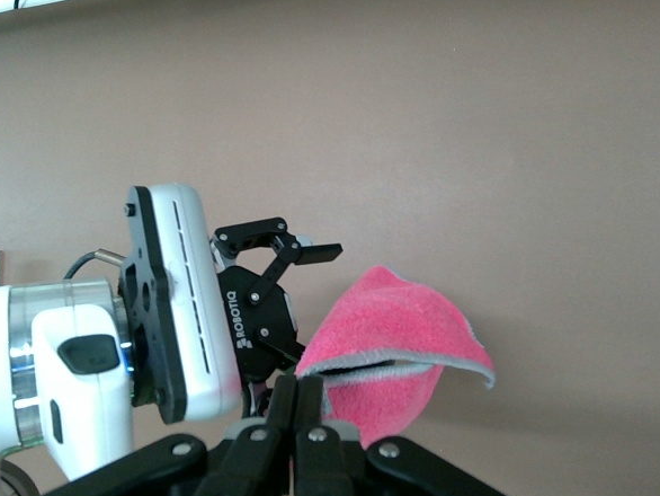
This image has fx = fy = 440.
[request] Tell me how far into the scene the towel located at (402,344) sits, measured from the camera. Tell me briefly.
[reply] About 7.0 in from the camera.
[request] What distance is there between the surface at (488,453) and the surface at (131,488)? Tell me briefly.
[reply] Best guess: 19.3 in.
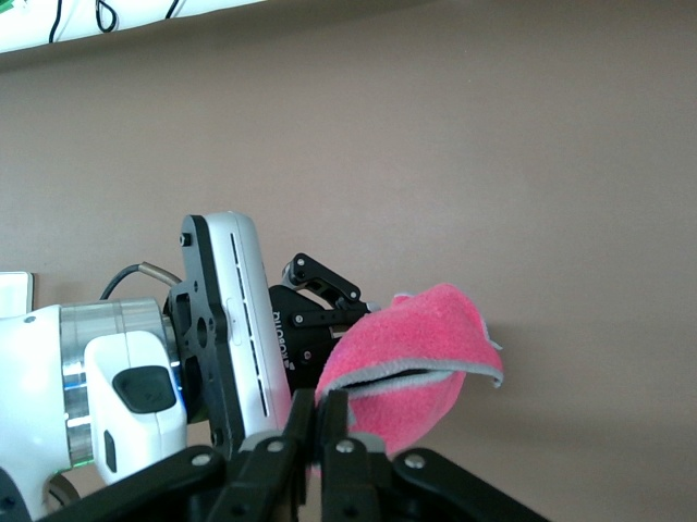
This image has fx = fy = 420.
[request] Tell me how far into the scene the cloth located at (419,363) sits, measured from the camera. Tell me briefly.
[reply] About 6.8 in from the camera.
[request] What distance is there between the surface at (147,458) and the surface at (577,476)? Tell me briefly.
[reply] Best guess: 18.8 in.
